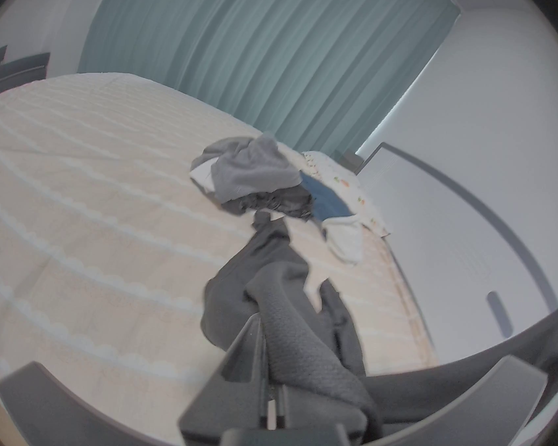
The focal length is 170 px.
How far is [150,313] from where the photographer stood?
141 mm

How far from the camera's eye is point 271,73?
3.598 ft

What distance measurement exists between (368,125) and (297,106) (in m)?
0.673

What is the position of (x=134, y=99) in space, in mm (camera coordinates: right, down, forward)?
(-587, -519, 465)

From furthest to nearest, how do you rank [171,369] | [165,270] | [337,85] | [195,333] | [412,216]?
[337,85]
[412,216]
[165,270]
[195,333]
[171,369]

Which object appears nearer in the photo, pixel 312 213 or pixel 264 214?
pixel 264 214

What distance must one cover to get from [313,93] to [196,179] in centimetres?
138.5

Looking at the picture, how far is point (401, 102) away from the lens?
108.7 centimetres

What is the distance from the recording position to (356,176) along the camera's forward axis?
4.054 feet

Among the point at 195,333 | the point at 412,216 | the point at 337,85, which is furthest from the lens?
the point at 337,85

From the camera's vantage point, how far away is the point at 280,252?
280 mm

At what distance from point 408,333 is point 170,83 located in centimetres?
217.8

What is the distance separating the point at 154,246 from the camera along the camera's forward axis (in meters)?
0.195

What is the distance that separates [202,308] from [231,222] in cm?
17.3

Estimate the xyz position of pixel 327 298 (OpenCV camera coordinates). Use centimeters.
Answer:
(8.6, 13.3, 27.9)

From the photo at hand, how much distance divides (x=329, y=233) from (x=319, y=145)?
4.335ft

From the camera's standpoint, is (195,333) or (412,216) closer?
(195,333)

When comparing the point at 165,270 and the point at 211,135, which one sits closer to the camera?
the point at 165,270

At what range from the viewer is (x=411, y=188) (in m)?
0.747

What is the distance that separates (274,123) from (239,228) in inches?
53.13

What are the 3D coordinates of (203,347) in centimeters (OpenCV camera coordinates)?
(-8.2, 13.7, 15.0)

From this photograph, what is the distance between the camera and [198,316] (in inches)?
6.74

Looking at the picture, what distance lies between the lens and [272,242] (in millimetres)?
292
